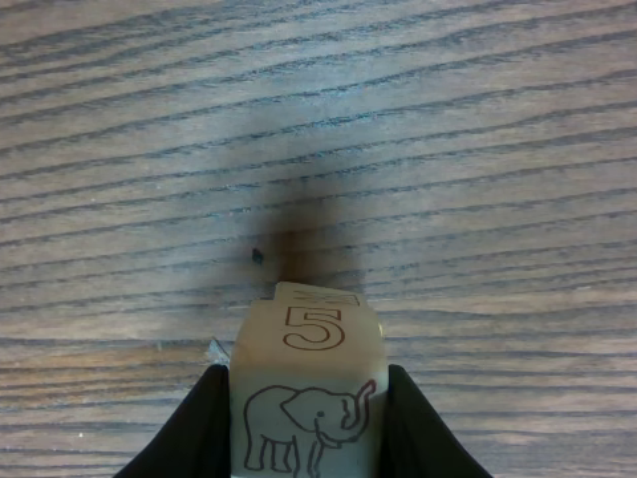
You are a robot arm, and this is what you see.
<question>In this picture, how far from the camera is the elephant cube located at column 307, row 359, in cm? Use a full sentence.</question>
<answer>Along the camera's viewing axis, the elephant cube located at column 307, row 359 is 8.6 centimetres out.</answer>
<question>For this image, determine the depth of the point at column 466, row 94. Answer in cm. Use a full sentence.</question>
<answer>Relative to the camera, the point at column 466, row 94 sits at a depth of 14.2 centimetres.</answer>
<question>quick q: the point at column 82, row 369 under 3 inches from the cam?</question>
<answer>No</answer>
